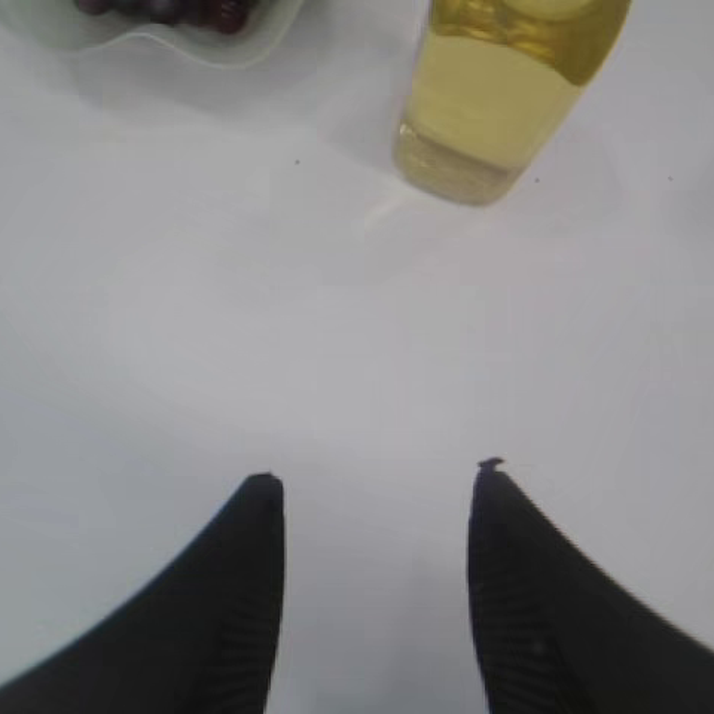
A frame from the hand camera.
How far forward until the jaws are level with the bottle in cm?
15 centimeters.
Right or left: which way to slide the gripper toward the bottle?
Right.
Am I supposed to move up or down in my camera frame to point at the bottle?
Up.
